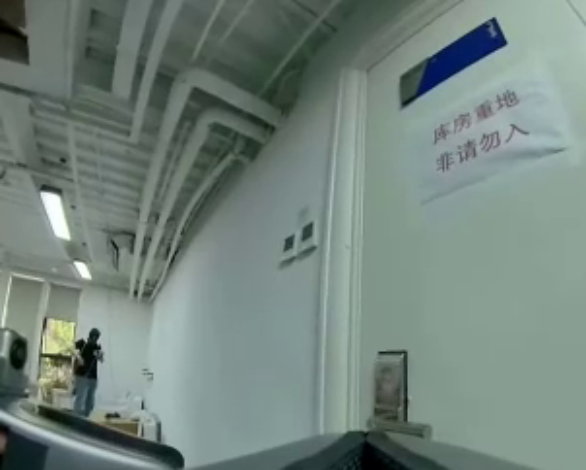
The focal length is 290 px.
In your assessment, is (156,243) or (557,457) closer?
(557,457)

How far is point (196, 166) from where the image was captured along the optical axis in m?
2.384

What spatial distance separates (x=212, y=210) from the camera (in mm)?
2461

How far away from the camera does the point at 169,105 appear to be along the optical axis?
1.467 metres

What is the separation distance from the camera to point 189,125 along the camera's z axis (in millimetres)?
1706

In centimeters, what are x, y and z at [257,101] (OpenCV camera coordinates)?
(-18.7, -63.9, 143.6)

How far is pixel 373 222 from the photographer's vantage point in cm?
65.6

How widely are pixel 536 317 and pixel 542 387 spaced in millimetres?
95

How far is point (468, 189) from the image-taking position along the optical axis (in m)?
0.455

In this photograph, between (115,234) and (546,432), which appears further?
(115,234)

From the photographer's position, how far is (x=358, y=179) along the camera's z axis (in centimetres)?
75.9

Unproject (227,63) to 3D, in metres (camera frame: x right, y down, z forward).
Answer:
(-0.387, -0.950, 1.613)

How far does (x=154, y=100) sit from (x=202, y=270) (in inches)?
46.41

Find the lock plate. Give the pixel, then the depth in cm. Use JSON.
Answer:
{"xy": [389, 383], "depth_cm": 46.3}

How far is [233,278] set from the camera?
1.459m

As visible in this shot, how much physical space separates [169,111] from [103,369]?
224.13 inches

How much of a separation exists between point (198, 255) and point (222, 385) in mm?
1372

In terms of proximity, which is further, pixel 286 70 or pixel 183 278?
pixel 183 278
